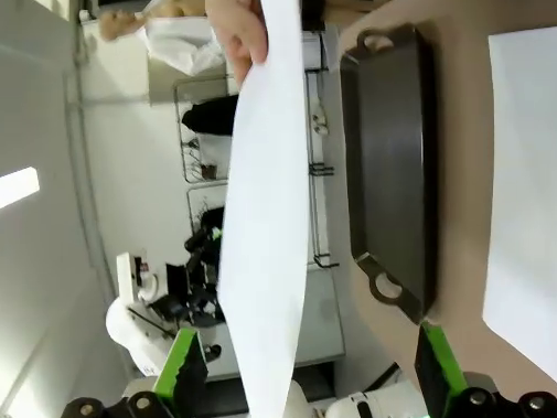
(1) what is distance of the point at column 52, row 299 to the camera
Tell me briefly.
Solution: The range from the camera to the point at column 52, row 299 is 9.9 feet.
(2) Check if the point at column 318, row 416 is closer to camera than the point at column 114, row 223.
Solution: yes
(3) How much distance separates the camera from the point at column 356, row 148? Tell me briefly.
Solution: The range from the camera to the point at column 356, row 148 is 2.3 feet.
